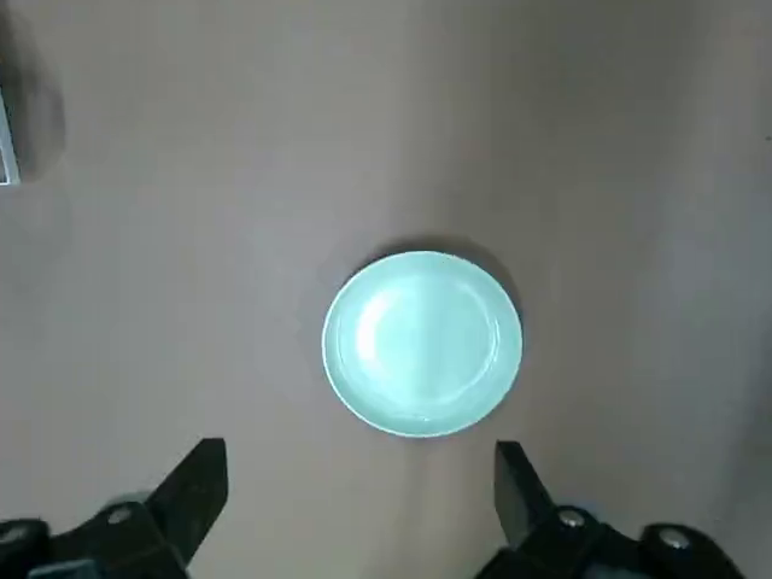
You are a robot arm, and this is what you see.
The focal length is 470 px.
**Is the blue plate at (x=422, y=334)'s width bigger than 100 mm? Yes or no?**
Yes.

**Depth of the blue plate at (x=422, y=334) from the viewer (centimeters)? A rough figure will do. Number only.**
49

